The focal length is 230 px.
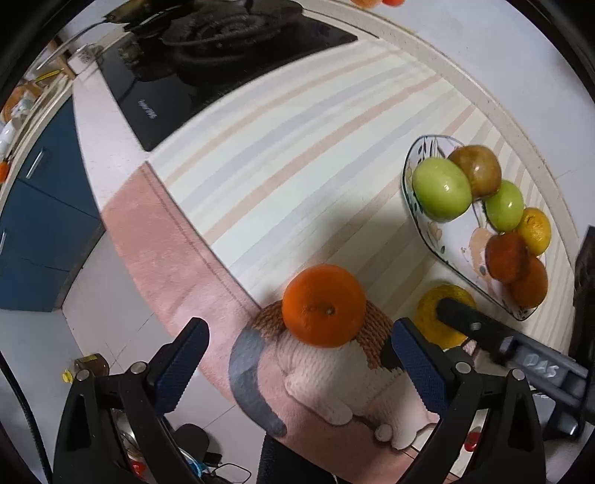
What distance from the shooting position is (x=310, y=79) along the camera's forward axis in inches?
9.43

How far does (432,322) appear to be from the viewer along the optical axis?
156mm

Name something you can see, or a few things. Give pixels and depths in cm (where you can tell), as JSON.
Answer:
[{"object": "cat-print mat", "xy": [334, 376], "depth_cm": 18.4}, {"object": "plate", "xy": [417, 208], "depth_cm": 19.1}, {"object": "black gas stove", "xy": [208, 63]}, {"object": "orange", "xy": [324, 305], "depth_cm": 14.5}]

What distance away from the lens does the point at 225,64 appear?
239mm

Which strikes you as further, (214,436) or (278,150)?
(214,436)

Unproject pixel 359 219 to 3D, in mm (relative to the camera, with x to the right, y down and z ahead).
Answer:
(56, -31, 208)

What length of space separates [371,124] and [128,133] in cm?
32.5

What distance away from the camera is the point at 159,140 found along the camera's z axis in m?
0.215

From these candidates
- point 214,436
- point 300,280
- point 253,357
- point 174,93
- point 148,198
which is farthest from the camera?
point 214,436

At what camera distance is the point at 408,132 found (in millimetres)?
230

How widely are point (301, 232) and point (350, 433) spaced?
20.8 cm

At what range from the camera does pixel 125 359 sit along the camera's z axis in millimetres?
869

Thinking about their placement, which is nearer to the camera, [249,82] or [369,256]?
[369,256]

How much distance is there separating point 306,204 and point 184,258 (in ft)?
0.416

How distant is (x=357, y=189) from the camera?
214mm

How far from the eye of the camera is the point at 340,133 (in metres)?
0.225

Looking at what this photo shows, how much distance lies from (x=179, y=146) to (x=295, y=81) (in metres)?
0.168

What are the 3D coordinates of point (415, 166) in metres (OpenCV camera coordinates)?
(0.118, -0.087, 0.199)
